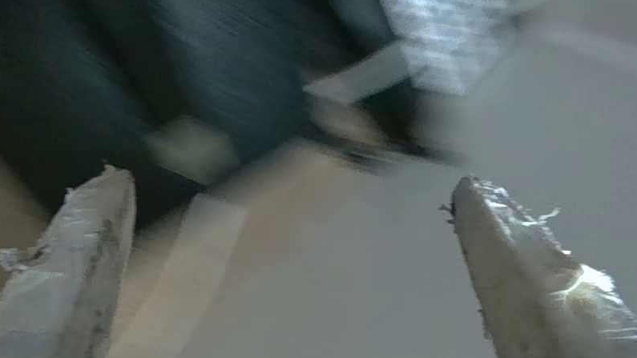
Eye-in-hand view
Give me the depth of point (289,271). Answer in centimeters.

55.0 centimeters

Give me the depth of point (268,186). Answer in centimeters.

56.3 centimeters

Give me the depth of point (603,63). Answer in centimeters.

49.9 centimeters

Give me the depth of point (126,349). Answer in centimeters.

53.9 centimeters

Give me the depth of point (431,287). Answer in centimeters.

47.4 centimeters

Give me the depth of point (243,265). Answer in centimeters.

58.2 centimeters

